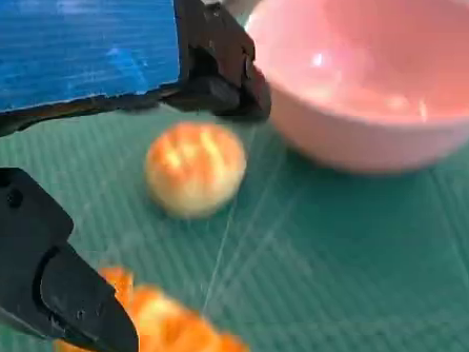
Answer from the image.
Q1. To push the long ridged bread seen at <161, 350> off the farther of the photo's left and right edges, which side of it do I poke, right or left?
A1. left

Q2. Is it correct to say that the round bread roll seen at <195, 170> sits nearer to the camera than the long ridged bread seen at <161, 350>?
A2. no

